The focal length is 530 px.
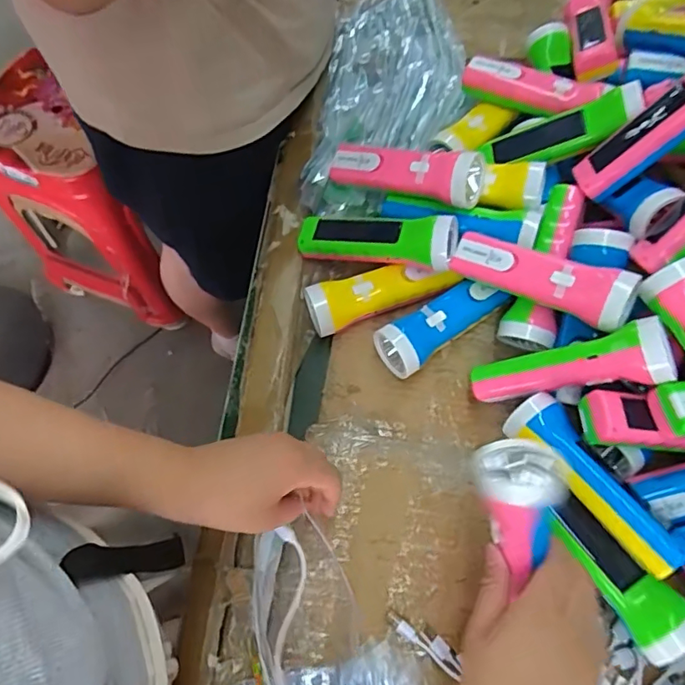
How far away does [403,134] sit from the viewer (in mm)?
630

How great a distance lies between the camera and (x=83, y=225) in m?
1.031

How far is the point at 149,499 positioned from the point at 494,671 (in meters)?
0.234

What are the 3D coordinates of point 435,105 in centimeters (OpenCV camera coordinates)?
(11.1, -28.2, 63.3)

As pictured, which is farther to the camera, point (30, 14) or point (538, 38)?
point (538, 38)

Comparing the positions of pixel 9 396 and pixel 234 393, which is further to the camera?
pixel 234 393

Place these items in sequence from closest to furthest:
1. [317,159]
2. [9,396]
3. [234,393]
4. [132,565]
[9,396] → [132,565] → [234,393] → [317,159]

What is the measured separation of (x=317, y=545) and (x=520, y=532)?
0.192m

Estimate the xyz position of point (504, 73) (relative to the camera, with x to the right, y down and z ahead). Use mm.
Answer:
(180, -300, 592)

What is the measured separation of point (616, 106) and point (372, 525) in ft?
1.494

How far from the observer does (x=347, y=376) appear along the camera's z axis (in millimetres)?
539

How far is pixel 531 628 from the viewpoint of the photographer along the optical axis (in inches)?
12.42

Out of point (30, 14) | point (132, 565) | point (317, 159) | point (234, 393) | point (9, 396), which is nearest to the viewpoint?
point (9, 396)

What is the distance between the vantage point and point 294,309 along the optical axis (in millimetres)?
554

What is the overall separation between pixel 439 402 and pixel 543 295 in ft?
0.460

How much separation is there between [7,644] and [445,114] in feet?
2.063

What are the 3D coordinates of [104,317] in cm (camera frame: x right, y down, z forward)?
(-62.5, -6.7, 139.9)

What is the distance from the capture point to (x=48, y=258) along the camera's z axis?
48.63 inches

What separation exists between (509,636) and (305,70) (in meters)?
0.577

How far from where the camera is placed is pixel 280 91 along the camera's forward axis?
1.856 feet

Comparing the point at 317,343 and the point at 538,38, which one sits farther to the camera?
the point at 538,38

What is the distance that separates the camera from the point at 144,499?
33.9 cm

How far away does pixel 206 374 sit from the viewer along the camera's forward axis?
1.354 m
